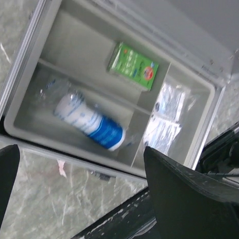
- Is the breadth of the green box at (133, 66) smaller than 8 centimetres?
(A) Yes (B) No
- (A) Yes
